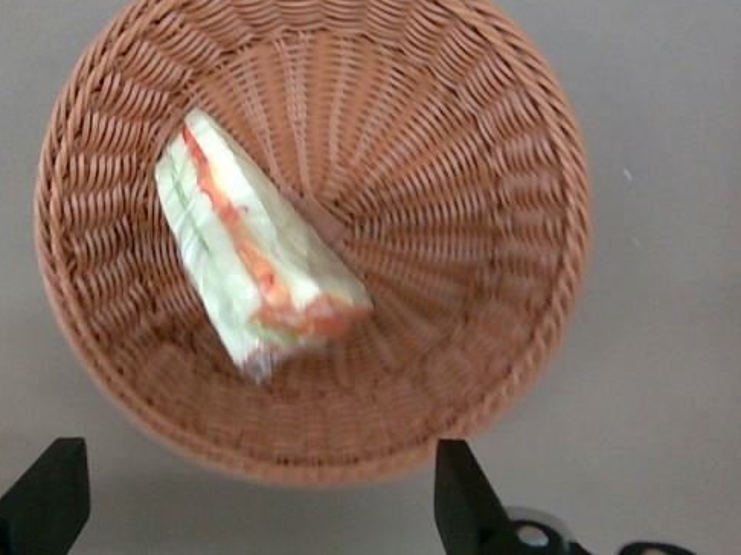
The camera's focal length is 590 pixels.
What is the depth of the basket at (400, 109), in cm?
31.1
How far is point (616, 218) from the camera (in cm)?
36.3
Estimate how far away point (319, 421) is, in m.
0.365
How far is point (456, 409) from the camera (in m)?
0.342
